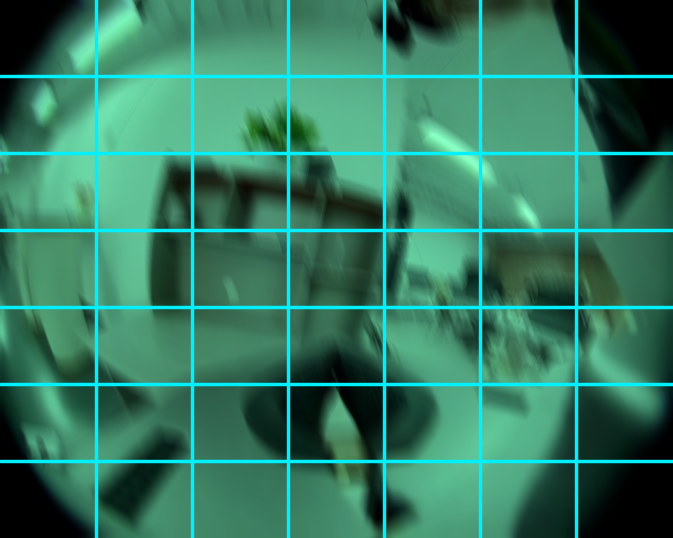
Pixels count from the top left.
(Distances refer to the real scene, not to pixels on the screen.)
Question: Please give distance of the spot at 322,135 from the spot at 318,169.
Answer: I'd say 261 mm.

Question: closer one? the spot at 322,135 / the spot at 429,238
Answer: The spot at 322,135, I think.

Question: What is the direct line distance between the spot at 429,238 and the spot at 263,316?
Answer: Roughly 4027 mm in a straight line.

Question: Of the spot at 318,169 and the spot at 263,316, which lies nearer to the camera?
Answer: The spot at 318,169 sits closer.

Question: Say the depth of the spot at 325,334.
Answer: Looks like 641 mm.

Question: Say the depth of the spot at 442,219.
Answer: That's 3508 mm.

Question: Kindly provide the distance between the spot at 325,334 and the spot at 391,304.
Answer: approx 3182 mm

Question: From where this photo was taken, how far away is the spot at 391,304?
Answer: 3466 mm from the camera.

